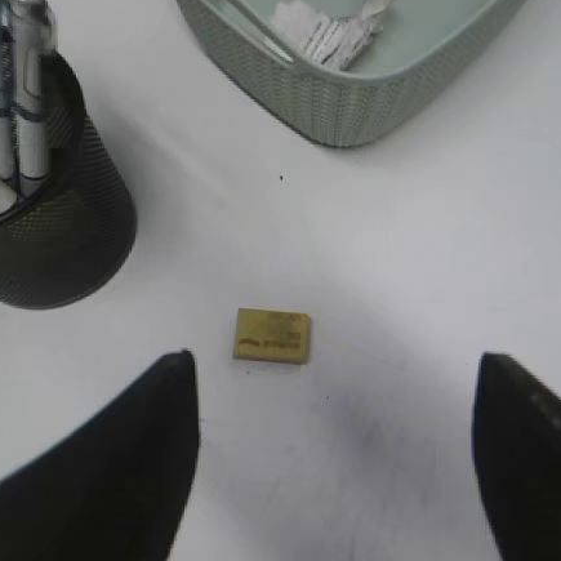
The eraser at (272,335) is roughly 2.2 centimetres across.
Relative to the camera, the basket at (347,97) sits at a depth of 25.5 centimetres.
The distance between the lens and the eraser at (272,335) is 28.4 centimetres.
